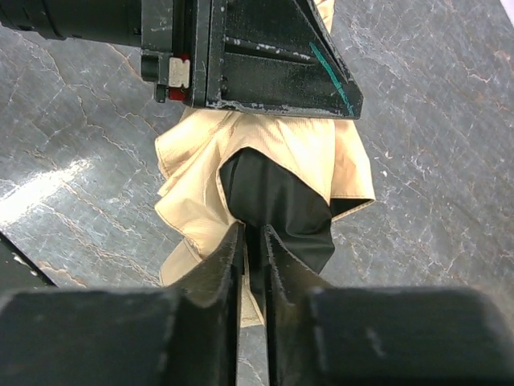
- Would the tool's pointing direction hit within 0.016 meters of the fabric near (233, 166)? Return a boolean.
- False
